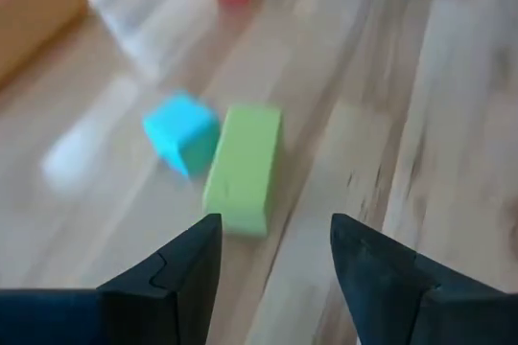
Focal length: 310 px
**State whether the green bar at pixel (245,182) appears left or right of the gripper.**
Left

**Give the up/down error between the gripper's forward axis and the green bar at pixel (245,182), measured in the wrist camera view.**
0.003 m up

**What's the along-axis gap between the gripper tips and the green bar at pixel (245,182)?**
Around 0.037 m

